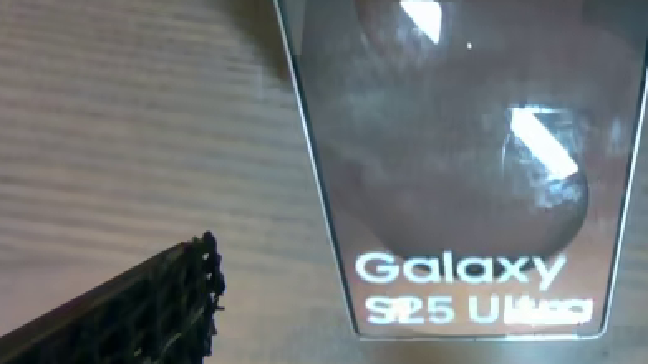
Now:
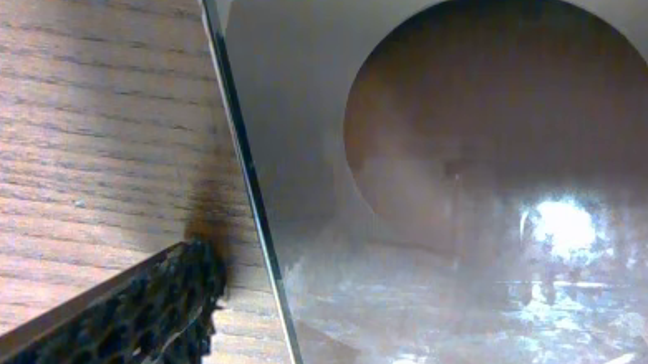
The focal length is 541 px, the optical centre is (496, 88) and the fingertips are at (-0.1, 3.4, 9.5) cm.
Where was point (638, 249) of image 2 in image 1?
[570, 86]
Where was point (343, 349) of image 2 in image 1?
[354, 166]
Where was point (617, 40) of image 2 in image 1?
out of view
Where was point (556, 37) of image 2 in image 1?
out of view
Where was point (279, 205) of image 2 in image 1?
[305, 47]
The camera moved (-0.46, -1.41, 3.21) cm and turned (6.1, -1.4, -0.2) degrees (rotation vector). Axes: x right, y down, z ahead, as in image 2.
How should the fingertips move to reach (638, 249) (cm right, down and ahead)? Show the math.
Match in image 1: (570, 86)
Lens distortion: small
With the camera's turn undone = (570, 86) rotated by (-6.1, 1.4, 0.2) degrees = (584, 144)
Parallax in y = 144 - 249 = -105 px
Pixels from centre = 144 - 88 = 56 px
Depth = (focal length * move down - pixels from centre * move ahead) / parallax = (541 * (-1.41) - 56 * 3.21) / (-105) = (-762.81 - 179.76) / (-105) = -942.57 / (-105) = 9.0 cm
Right of the camera = (x - centre x) * depth / focal length = (638 - 496) * 9.0 / 541 = 2.4 cm
Down from the camera = (y - centre y) * depth / focal length = (249 - 88) * 9.0 / 541 = 2.7 cm
Offset = (right, down, depth) - fingertips = (2.4, 2.7, 9.0) - (-0.1, 3.4, 9.5) = (2.5, -0.7, -0.5) cm
Is that point where the fingertips would close? maybe
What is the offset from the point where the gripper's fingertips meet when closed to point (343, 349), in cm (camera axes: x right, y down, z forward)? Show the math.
Match in image 1: (354, 166)
Lens distortion: small
With the camera's turn undone = (354, 166) rotated by (-6.1, 1.4, 0.2) degrees = (365, 225)
Parallax in y = 225 - 349 = -124 px
Pixels from centre = 225 - 88 = 137 px
Depth = (focal length * move down - pixels from centre * move ahead) / parallax = (541 * (-1.41) - 137 * 3.21) / (-124) = (-762.81 - 439.77) / (-124) = -1202.58 / (-124) = 9.7 cm
Right of the camera = (x - centre x) * depth / focal length = (343 - 496) * 9.7 / 541 = -2.7 cm
Down from the camera = (y - centre y) * depth / focal length = (349 - 88) * 9.7 / 541 = 4.7 cm
Offset = (right, down, depth) - fingertips = (-2.7, 4.7, 9.7) - (-0.1, 3.4, 9.5) = (-2.6, 1.3, 0.2) cm
Is that point where the fingertips would close? maybe
